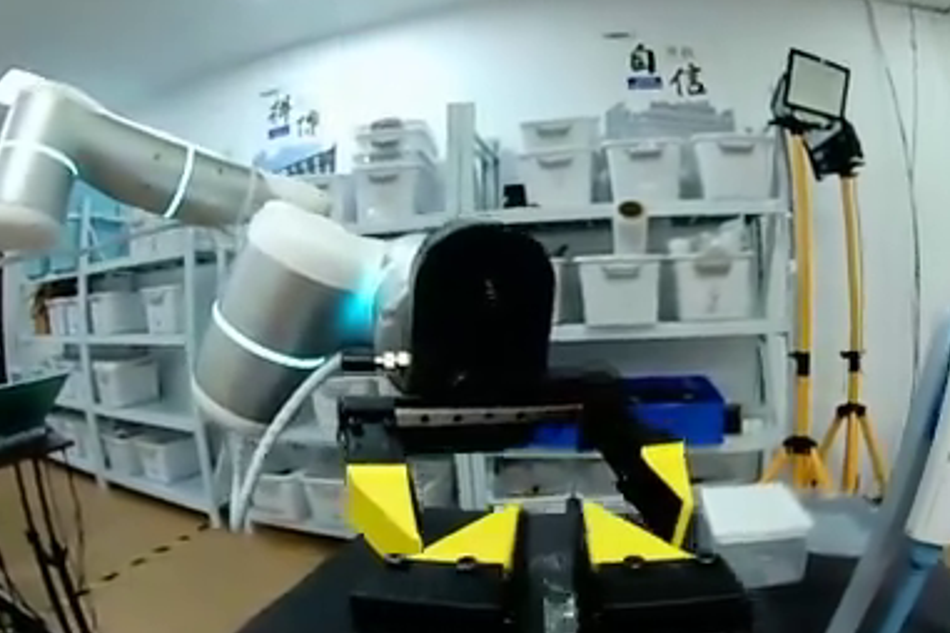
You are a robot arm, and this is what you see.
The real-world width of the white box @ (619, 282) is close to 0.25 m.
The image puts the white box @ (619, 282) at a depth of 1.71 m.
